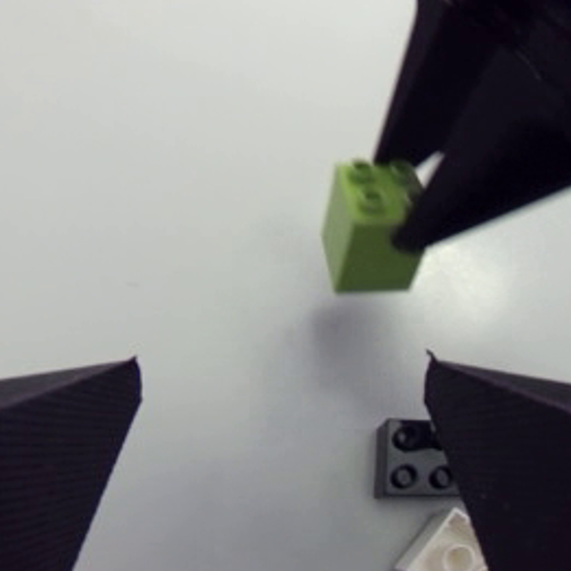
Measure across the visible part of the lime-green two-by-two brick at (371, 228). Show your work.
Real size ≈ 4.6 cm
Opposite edges: (371, 165), (371, 289)
Size in the image = 289 - 165 = 124 px
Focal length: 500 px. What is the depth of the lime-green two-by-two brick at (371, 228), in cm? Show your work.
Depth = focal length × real size / size in the image = 500 × 4.6 / 124 = 18.5 cm
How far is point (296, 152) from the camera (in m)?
0.282
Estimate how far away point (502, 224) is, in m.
0.259
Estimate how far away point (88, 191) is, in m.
0.265
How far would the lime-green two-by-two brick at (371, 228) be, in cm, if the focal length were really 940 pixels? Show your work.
Depth = focal length × real size / size in the image = 940 × 4.6 / 124 = 34.9 cm
